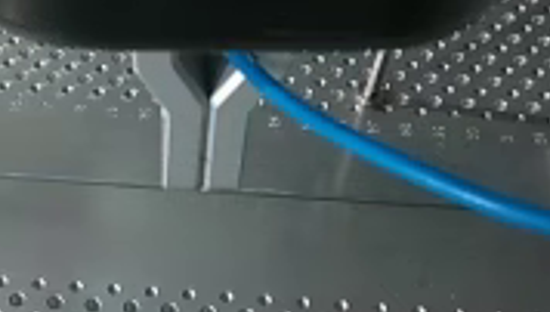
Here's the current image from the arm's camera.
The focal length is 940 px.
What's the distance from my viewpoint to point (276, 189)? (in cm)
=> 54.9
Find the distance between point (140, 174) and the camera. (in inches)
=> 21.3
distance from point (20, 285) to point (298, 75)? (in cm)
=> 22.7
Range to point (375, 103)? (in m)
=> 0.602
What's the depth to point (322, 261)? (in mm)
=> 523
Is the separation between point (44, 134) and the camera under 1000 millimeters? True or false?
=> True
